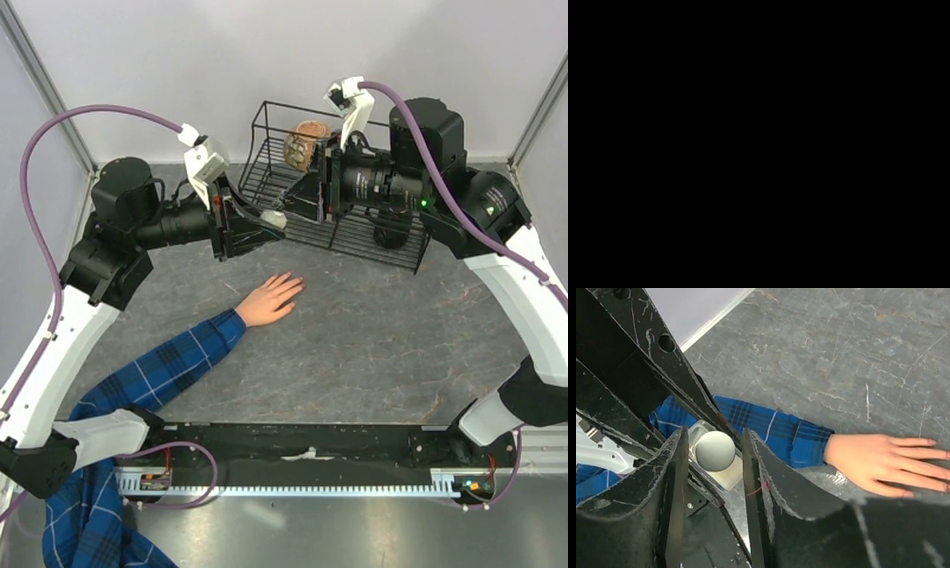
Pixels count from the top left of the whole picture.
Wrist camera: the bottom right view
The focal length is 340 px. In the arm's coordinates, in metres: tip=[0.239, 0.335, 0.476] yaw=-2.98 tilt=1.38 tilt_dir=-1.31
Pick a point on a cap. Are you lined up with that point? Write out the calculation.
Cap: at (715, 450)
Going straight down, the gripper lands at: (715, 436)
Offset right in the picture ≈ 0.003 m
Offset up in the picture ≈ -0.009 m
Picture right, in the arm's axes = (cos(yaw), sin(yaw)) = (cos(-2.98), sin(-2.98)) = (-0.987, -0.161)
Picture up, in the arm's axes = (-sin(yaw), cos(yaw)) = (0.161, -0.987)
Move = offset right * picture right + offset up * picture up = 0.003 * (-0.987, -0.161) + (-0.009) * (0.161, -0.987) = (-0.004, 0.008) m
Goal = tip + move = (0.239, 0.335) + (-0.004, 0.008) = (0.235, 0.343) m
Distance to move = sqrt((-0.004)^2 + 0.008^2) = 0.009 m
Lined up (within 0.02 m)? 0.009 < 0.02, so yes
